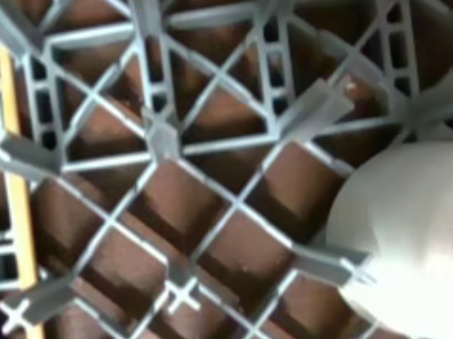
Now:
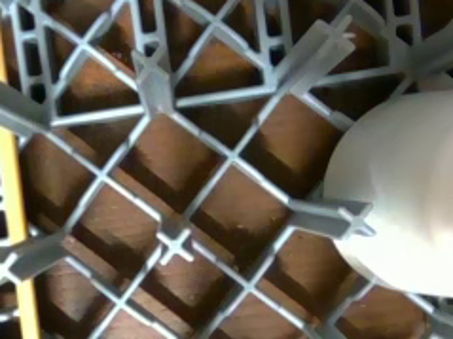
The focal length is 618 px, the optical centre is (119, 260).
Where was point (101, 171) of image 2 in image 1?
[110, 216]
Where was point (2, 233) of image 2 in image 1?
[13, 275]
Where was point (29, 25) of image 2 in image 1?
[41, 75]
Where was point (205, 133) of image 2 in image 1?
[211, 179]
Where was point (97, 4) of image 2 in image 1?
[107, 55]
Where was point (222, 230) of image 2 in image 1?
[228, 272]
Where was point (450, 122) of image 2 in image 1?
[446, 177]
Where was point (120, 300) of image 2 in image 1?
out of view
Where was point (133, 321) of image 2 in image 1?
out of view
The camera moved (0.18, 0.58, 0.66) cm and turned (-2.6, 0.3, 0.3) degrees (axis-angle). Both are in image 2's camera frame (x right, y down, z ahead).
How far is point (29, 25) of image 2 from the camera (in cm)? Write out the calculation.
In image 1: (41, 75)
Lens distortion: small
With the camera's turn undone = (41, 75) rotated by (2.6, -0.3, -0.3) degrees = (35, 44)
Disparity in y = 44 - 25 = 19 px
Pixels from centre = 44 - 260 = -216 px
Depth = (focal length × move down - pixels from centre × move ahead) / disparity = (618 × 0.58 - (-216) × 0.66) / 19 = (358.44 - (-142.56)) / 19 = 501 / 19 = 26.4 cm
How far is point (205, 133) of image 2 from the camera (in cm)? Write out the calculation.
In image 1: (211, 179)
Lens distortion: small
With the camera's turn undone = (211, 179) rotated by (2.6, -0.3, -0.3) degrees = (208, 150)
Disparity in y = 150 - 133 = 17 px
Pixels from centre = 150 - 260 = -110 px
Depth = (focal length × move down - pixels from centre × move ahead) / disparity = (618 × 0.58 - (-110) × 0.66) / 17 = (358.44 - (-72.6)) / 17 = 431.04 / 17 = 25.4 cm
